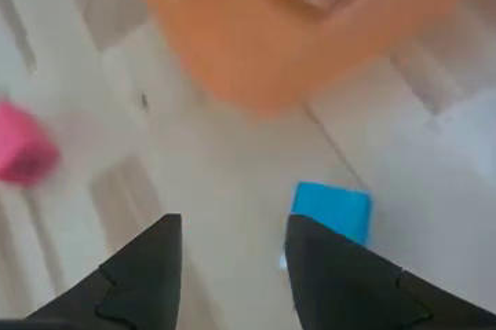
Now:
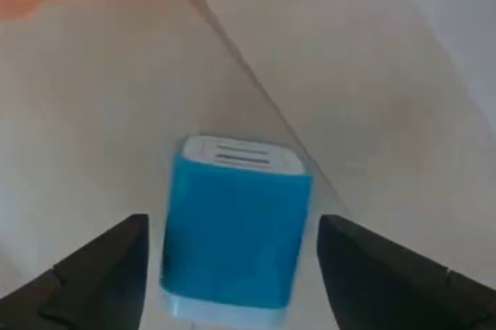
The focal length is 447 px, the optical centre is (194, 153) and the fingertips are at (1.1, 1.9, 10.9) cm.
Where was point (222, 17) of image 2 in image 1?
[331, 132]
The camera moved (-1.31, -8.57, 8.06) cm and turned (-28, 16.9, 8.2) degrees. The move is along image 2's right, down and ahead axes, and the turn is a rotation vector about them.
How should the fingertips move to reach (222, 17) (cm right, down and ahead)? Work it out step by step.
Match in image 1: (331, 132)
Lens distortion: small
With the camera's turn undone = (331, 132) rotated by (28, -16.9, -8.2) degrees = (182, -119)
Shift in y = -119 - 17 = -136 px
Pixels from centre = -119 - 153 = -272 px
Depth = (focal length * move down - pixels from centre * move ahead) / shift = (447 * (-8.57) - (-272) * 8.06) / (-136) = (-3830.79 - (-2192.32)) / (-136) = -1638.47 / (-136) = 12.0 cm
Right of the camera = (x - centre x) * depth / focal length = (222 - 194) * 12.0 / 447 = 0.8 cm
Down from the camera = (y - centre y) * depth / focal length = (17 - 153) * 12.0 / 447 = -3.7 cm
Offset = (right, down, depth) - fingertips = (0.8, -3.7, 12.0) - (1.1, 1.9, 10.9) = (-0.3, -5.6, 1.1) cm
Between the fingers? no
